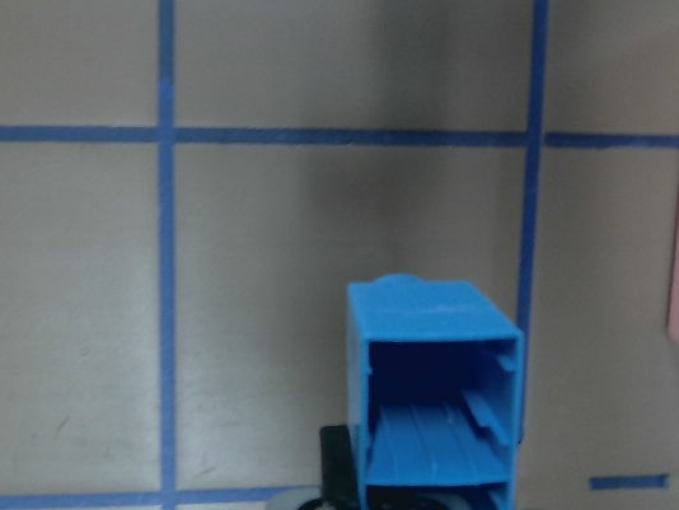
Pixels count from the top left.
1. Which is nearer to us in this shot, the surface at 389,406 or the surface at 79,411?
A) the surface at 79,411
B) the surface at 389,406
B) the surface at 389,406
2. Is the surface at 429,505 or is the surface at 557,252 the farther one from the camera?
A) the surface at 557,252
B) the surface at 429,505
A) the surface at 557,252
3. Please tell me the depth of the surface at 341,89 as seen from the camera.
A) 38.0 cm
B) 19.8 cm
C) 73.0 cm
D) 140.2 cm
A) 38.0 cm
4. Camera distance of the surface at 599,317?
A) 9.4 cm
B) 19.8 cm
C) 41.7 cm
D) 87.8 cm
C) 41.7 cm
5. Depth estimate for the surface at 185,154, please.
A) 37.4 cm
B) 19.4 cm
A) 37.4 cm
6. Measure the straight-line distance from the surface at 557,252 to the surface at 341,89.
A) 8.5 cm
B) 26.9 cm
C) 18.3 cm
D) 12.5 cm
C) 18.3 cm
